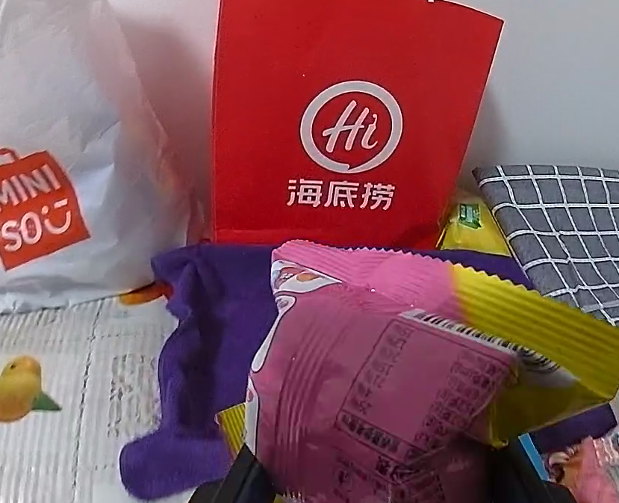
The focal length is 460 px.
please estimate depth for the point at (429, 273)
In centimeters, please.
It's about 10.4 centimeters away.
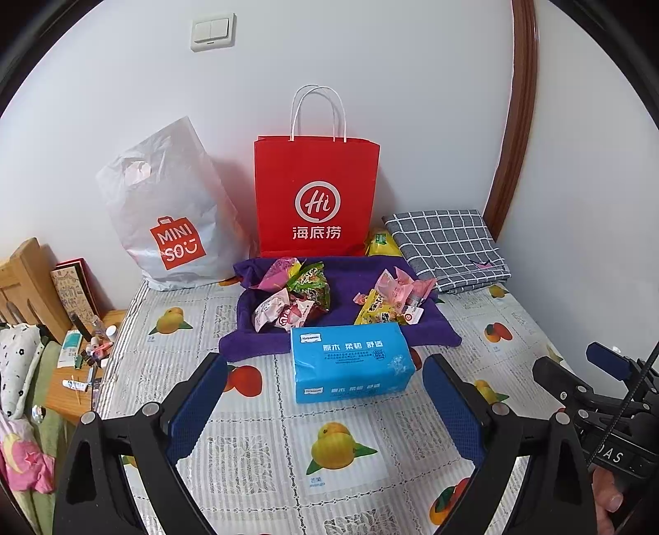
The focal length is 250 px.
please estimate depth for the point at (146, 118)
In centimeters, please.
It's about 34.0 centimeters away.
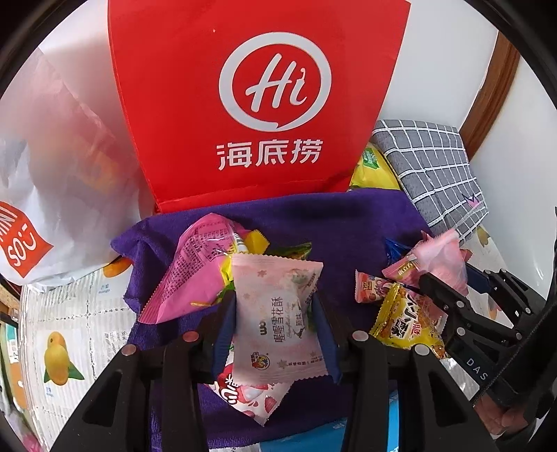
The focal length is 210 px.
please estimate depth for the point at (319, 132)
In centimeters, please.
It's about 16.9 centimeters away.
